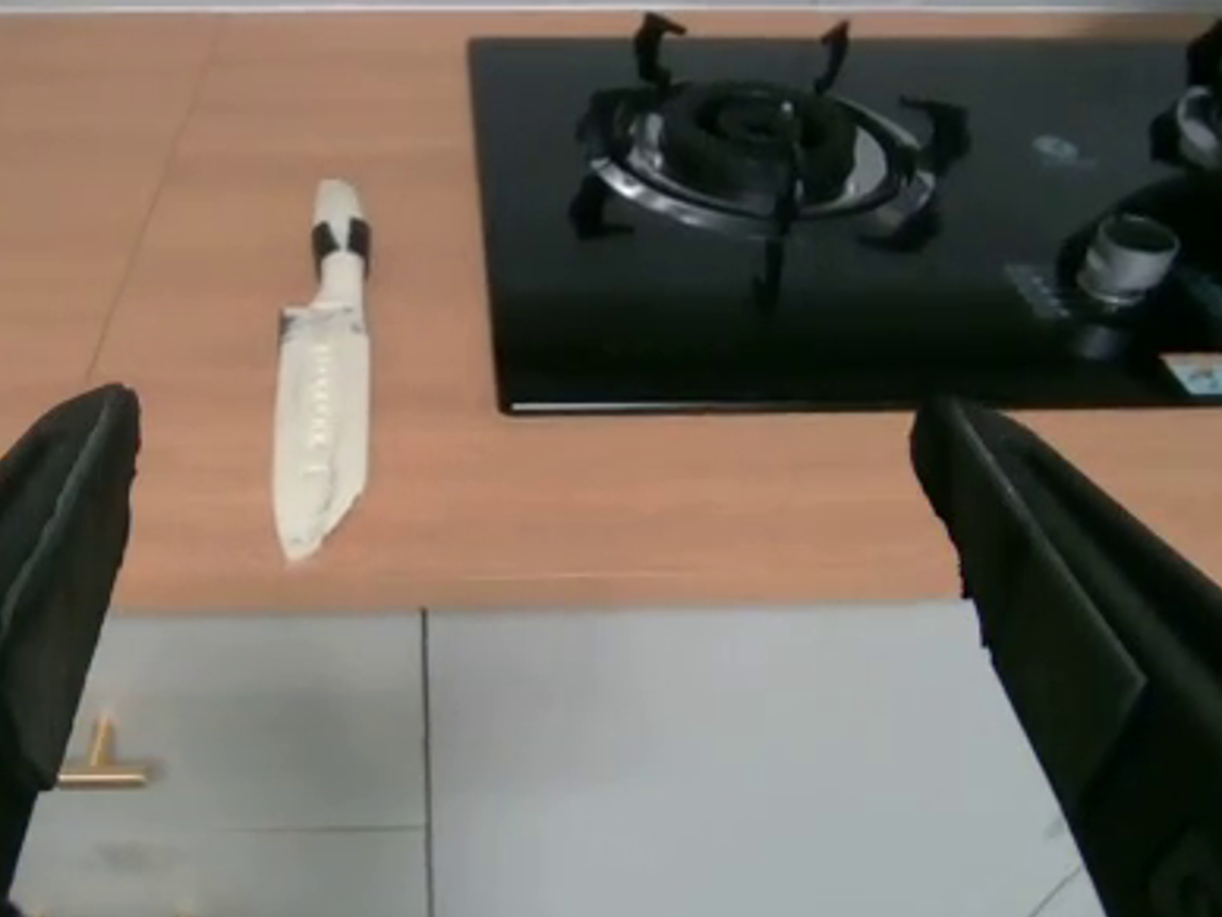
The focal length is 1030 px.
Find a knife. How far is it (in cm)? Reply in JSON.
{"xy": [316, 386], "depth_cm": 47.1}
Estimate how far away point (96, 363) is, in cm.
49.6
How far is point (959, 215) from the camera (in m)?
0.610
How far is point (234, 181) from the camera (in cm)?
62.1
